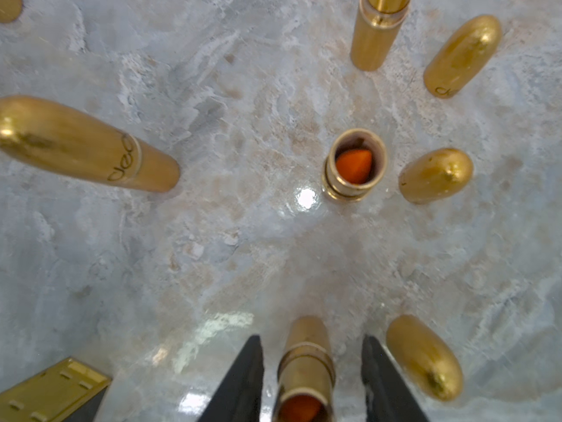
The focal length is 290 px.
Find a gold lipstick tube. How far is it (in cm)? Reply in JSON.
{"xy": [45, 133], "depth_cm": 7.3}
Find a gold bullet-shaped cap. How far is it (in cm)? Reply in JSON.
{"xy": [470, 45], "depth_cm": 11.3}
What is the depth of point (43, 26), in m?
0.149
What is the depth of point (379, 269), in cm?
13.4
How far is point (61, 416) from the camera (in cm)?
10.3
